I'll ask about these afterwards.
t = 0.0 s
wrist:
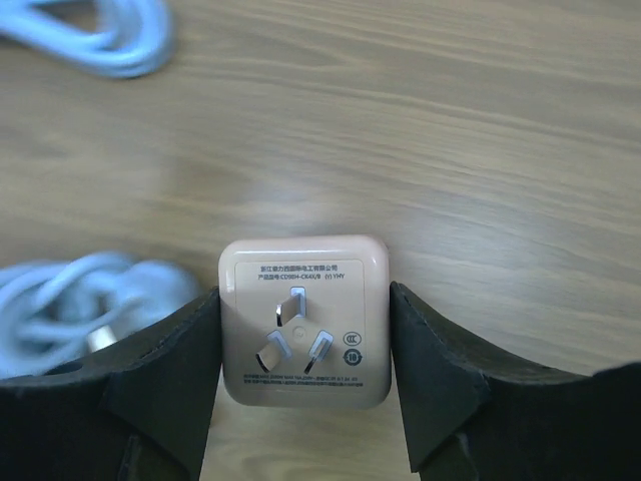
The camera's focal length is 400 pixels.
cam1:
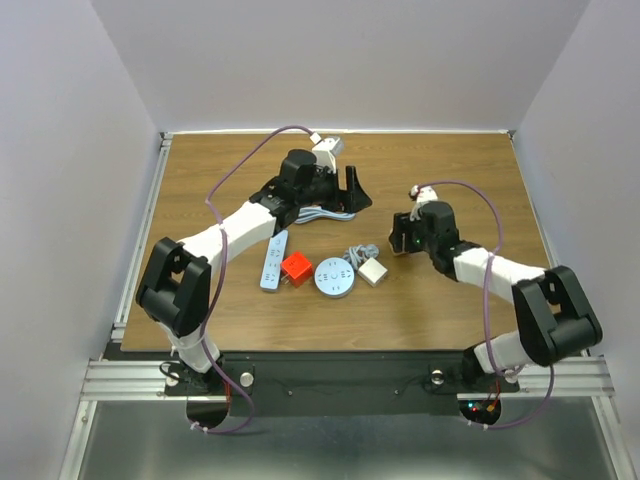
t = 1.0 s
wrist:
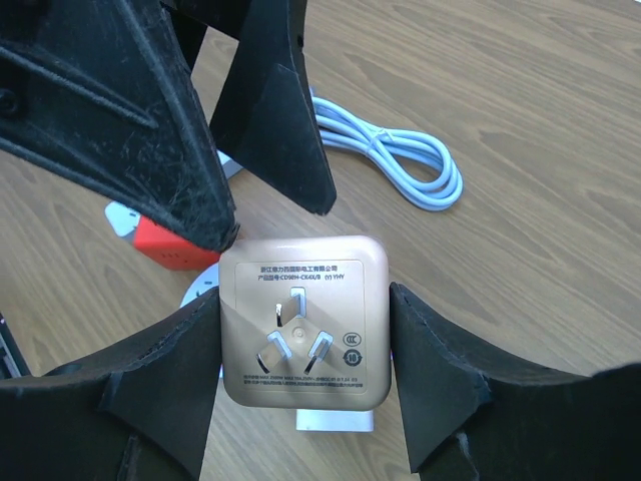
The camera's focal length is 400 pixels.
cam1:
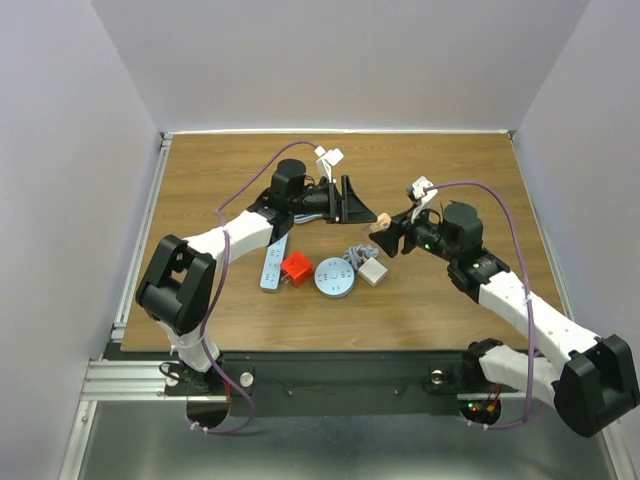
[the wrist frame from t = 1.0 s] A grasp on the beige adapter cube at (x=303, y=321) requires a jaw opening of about 5 centimetres.
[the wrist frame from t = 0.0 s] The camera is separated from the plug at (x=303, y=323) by 13 centimetres.
